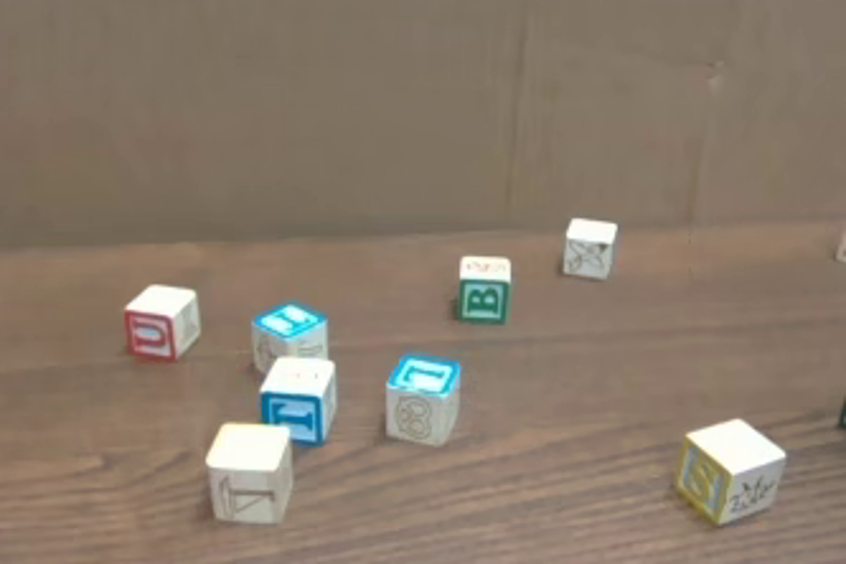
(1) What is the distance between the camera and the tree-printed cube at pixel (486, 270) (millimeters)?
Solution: 499 millimeters
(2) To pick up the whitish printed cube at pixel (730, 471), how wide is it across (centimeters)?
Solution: 4.3 centimeters
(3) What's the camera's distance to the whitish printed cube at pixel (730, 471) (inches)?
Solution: 13.4 inches
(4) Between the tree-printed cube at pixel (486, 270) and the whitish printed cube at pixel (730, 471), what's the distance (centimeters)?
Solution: 20.4 centimeters
